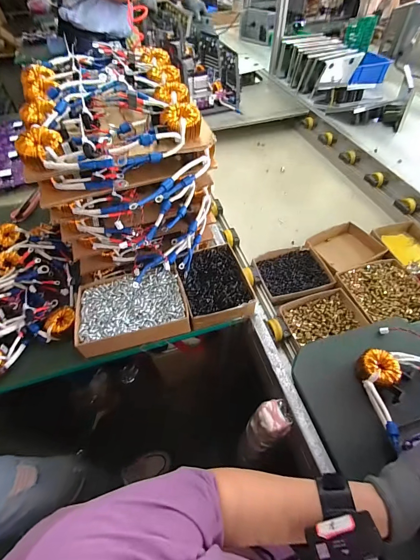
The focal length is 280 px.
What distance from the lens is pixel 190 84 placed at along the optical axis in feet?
3.622

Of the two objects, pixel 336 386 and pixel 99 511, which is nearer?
pixel 99 511

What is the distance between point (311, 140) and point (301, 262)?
2.134 ft

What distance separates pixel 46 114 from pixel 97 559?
1.814 ft

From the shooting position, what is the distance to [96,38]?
1.429 meters

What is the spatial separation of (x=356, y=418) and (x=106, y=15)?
1907mm

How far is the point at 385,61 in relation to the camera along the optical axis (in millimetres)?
1239

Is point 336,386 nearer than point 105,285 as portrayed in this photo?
Yes

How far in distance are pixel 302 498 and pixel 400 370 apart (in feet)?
0.861

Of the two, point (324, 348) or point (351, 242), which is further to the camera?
point (351, 242)

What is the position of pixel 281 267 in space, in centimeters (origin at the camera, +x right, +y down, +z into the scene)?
(18.4, -3.2, 72.3)

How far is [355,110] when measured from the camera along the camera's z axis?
3.314 feet

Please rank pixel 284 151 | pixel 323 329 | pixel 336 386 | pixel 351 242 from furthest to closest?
1. pixel 284 151
2. pixel 351 242
3. pixel 323 329
4. pixel 336 386

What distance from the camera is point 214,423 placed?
1094mm

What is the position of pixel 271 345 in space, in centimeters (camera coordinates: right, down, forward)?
(11.7, 12.4, 52.9)

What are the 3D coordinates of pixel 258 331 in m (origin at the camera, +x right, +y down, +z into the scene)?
(0.095, 0.102, 0.550)

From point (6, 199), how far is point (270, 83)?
1.276m

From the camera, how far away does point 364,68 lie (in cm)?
124.6

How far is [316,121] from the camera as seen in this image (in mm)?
1134

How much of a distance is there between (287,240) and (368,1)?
135.5 centimetres

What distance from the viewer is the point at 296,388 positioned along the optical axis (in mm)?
488

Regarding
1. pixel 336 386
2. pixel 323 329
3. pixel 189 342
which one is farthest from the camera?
pixel 189 342

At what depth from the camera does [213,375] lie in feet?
3.679
